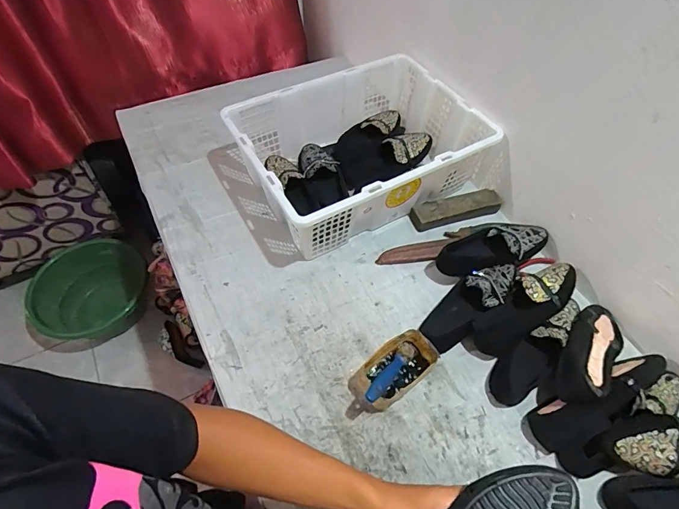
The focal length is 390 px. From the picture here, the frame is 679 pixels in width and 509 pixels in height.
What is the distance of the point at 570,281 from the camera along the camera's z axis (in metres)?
0.724

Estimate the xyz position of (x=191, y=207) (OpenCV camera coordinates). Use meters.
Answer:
(-0.329, -0.105, 0.870)

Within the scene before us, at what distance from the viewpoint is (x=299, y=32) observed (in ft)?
4.285

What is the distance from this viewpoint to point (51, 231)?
141.7cm

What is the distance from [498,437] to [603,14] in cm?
64.3

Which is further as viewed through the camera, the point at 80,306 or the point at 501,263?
the point at 80,306

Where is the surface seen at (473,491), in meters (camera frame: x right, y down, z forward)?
(0.142, 0.250, 0.413)

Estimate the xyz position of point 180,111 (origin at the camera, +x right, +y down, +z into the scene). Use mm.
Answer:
(-436, -392, 1069)

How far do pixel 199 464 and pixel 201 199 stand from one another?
61.1 centimetres

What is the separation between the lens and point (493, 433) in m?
0.626

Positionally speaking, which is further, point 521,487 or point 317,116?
point 317,116

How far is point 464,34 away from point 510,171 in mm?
801

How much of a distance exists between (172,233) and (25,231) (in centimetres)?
93.0

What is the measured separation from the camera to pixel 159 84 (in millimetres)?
1245

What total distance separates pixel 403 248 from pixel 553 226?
0.982 ft

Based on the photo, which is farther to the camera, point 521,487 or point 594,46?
point 594,46

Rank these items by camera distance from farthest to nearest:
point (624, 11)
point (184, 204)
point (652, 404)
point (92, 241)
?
point (92, 241) → point (184, 204) → point (652, 404) → point (624, 11)

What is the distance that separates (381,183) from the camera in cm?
69.5

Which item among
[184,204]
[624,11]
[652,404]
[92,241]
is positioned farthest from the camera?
[92,241]

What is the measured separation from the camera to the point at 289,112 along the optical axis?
891 mm

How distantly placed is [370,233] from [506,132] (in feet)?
1.129

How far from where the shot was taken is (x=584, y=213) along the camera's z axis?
71.7 cm

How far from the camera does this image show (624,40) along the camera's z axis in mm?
536
